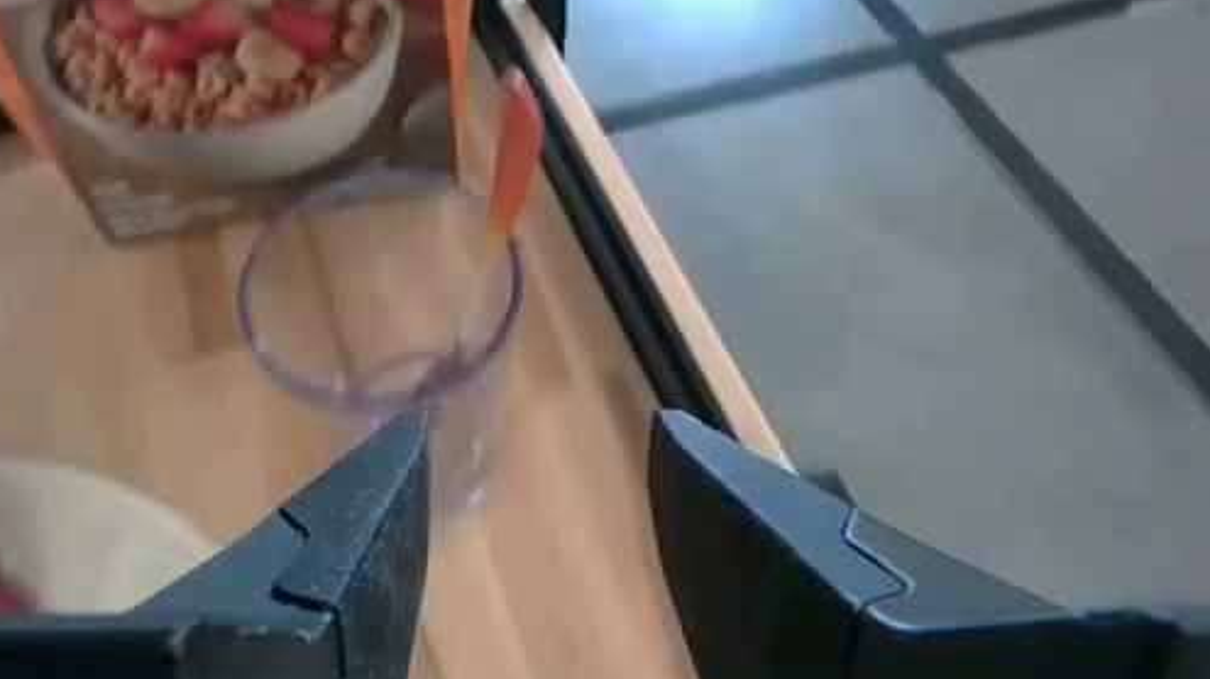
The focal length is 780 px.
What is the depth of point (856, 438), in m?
1.267
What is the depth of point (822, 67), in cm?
170.9
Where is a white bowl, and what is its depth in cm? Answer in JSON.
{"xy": [250, 152], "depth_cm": 39.5}
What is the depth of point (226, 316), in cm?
41.5
